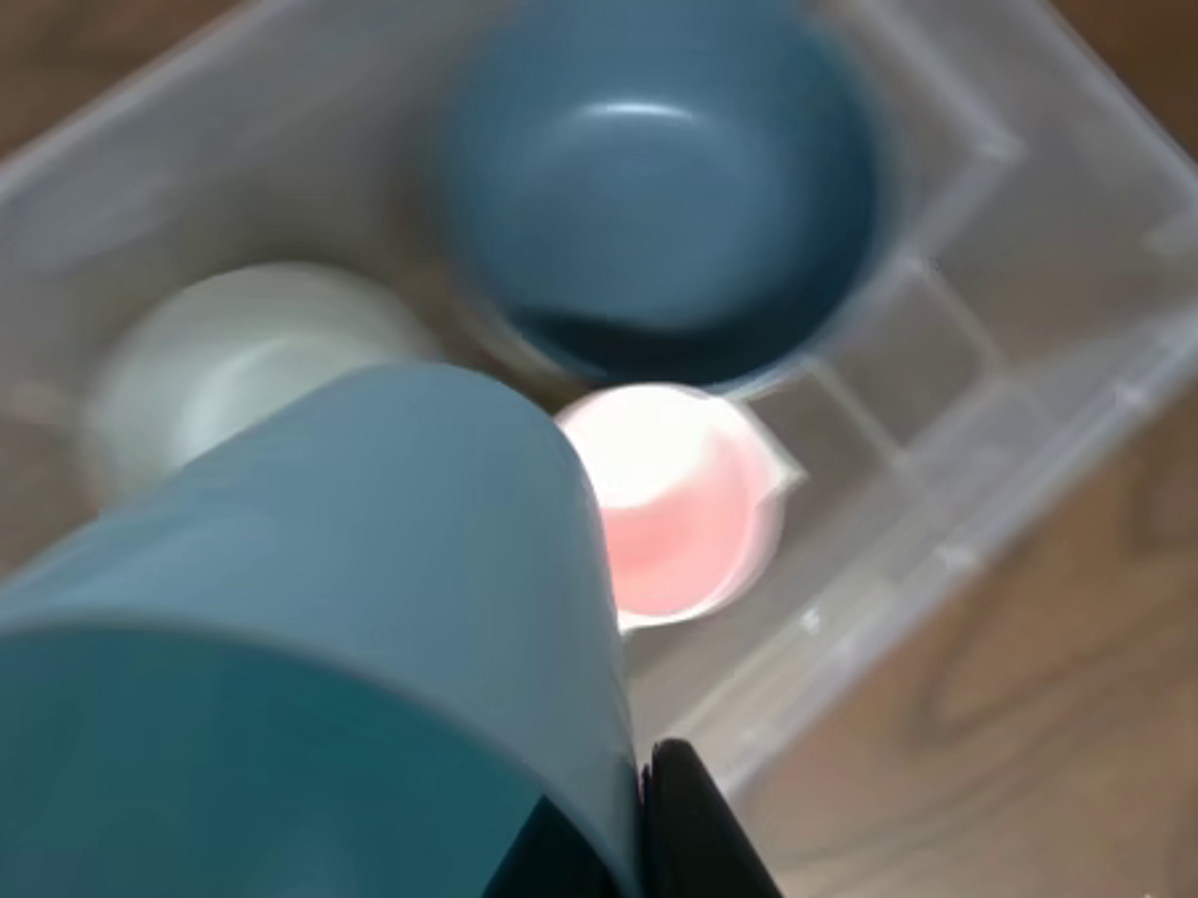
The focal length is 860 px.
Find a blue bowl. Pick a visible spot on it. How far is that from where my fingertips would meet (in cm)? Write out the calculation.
Where the fingertips would meet: at (604, 783), depth ≈ 9.5 cm
Blue bowl: at (663, 168), depth ≈ 37.8 cm
Forward = object depth - fingertip depth = 37.8 - 9.5 = 28.3 cm
Right of the fingertips ≈ 2.3 cm
Down from the fingertips ≈ -17.0 cm
Distance = √(forward² + right² + down²) = √(28.3² + 2.3² + (-17.0)²) = 33.1 cm
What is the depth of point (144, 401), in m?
0.364
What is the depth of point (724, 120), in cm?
37.0
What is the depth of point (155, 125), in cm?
39.4
